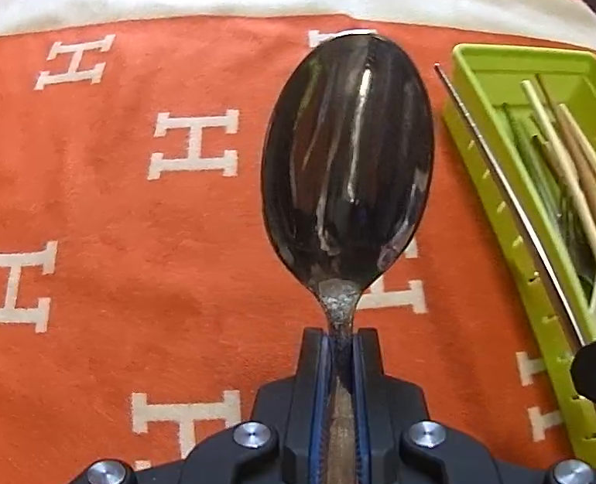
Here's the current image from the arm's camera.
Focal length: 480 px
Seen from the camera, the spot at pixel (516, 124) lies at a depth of 27.4 cm.
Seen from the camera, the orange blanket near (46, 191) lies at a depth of 22.4 cm.
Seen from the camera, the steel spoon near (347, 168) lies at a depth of 12.1 cm.
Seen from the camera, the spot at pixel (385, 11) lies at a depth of 31.3 cm.
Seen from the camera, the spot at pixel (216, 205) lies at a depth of 23.0 cm.
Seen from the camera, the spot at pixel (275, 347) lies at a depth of 20.2 cm.
